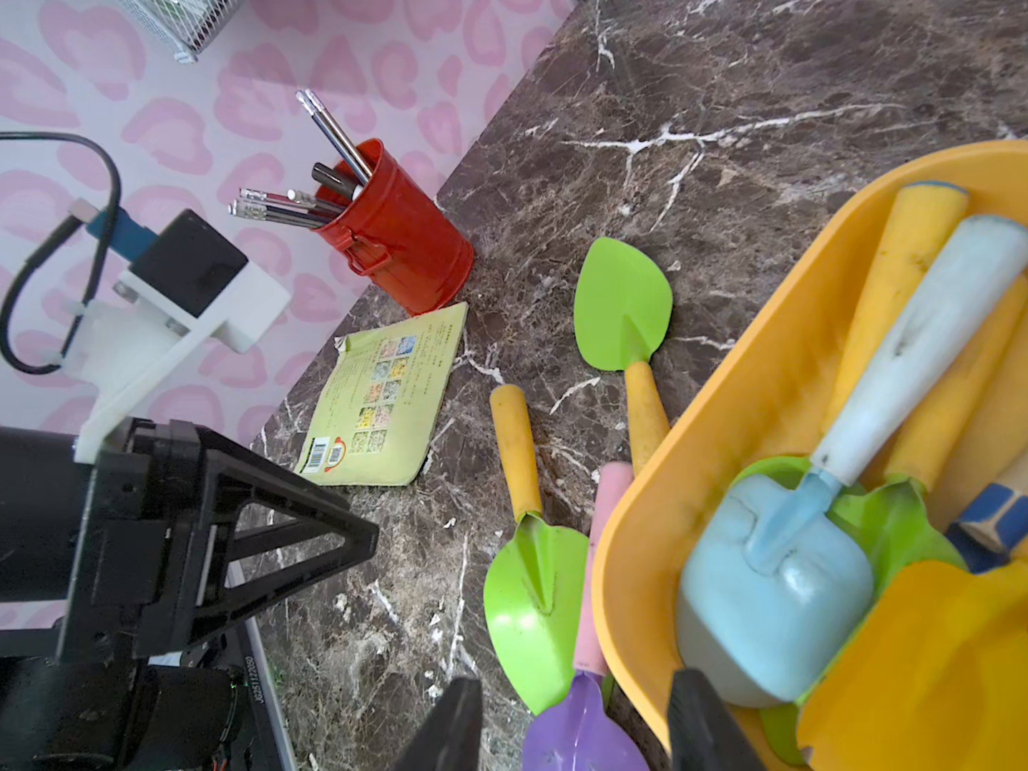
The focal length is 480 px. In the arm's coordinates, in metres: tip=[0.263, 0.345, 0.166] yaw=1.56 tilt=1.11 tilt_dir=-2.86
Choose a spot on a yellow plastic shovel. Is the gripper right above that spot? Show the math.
Yellow plastic shovel: at (931, 731)
Where the gripper would land: (744, 735)
Offset right in the picture ≈ 0.065 m
Offset up in the picture ≈ 0.000 m
Picture right, in the arm's axes = (cos(yaw), sin(yaw)) = (cos(1.56), sin(1.56)) = (0.011, 1.000)
Picture up, in the arm's axes = (-sin(yaw), cos(yaw)) = (-1.000, 0.011)
Move = offset right × picture right + offset up × picture up = 0.065 × (0.011, 1.000) + 0.000 × (-1.000, 0.011) = (0.001, 0.065) m
New position = tip + move = (0.263, 0.345) + (0.001, 0.065) = (0.264, 0.410) m
Distance to move = √(0.001² + 0.065²) = 0.065 m
Lined up (within 0.02 m)? 0.065 ≥ 0.02, so no
